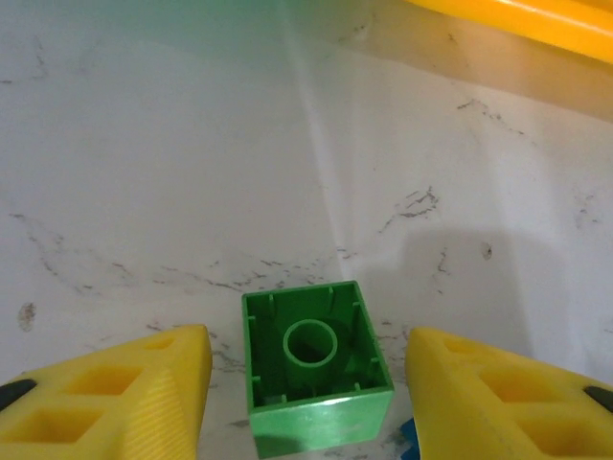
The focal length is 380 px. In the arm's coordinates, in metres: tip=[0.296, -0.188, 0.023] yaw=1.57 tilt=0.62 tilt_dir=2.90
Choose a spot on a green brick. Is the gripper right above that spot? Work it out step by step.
Green brick: pixel (314, 369)
Spot straight below the gripper: (308, 345)
Error right in the image ≈ -0.001 m
Error up in the image ≈ -0.003 m
Image right, in the arm's axes = (cos(yaw), sin(yaw)) = (cos(1.57), sin(1.57)) = (0.001, 1.000)
Image up, in the arm's axes = (-sin(yaw), cos(yaw)) = (-1.000, 0.001)
Move = error right × image right + error up × image up = -0.001 × (0.001, 1.000) + (-0.003) × (-1.000, 0.001) = (0.003, -0.001) m
Target = tip + move = (0.296, -0.188) + (0.003, -0.001) = (0.299, -0.189) m
Length of the move = √(0.003² + (-0.001)²) = 0.003 m
Lined up (within 0.02 m)? 0.003 < 0.02, so yes
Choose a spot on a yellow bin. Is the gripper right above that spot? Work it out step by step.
Yellow bin: pixel (517, 14)
Spot straight below the gripper: (308, 345)
Error right in the image ≈ 0.048 m
Error up in the image ≈ 0.082 m
Image right, in the arm's axes = (cos(yaw), sin(yaw)) = (cos(1.57), sin(1.57)) = (0.001, 1.000)
Image up, in the arm's axes = (-sin(yaw), cos(yaw)) = (-1.000, 0.001)
Move = error right × image right + error up × image up = 0.048 × (0.001, 1.000) + 0.082 × (-1.000, 0.001) = (-0.082, 0.048) m
Target = tip + move = (0.296, -0.188) + (-0.082, 0.048) = (0.214, -0.140) m
Length of the move = √((-0.082)² + 0.048²) = 0.095 m
Lined up (within 0.02 m)? 0.095 ≥ 0.02, so no
